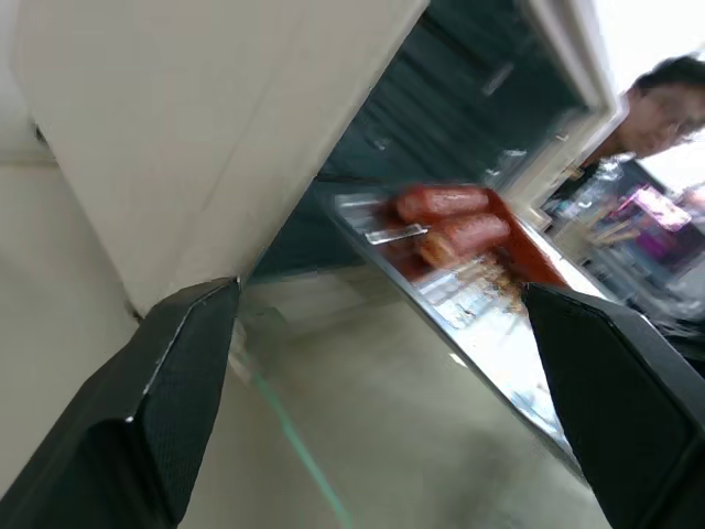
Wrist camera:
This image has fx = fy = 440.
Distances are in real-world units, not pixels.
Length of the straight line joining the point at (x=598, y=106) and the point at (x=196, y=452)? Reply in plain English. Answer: A string stretched from the point at (x=598, y=106) to the point at (x=196, y=452) would measure 36.0 centimeters.
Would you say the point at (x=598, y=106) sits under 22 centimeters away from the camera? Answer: No.
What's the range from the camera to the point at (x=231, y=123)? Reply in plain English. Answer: The point at (x=231, y=123) is at a depth of 12.7 centimeters.
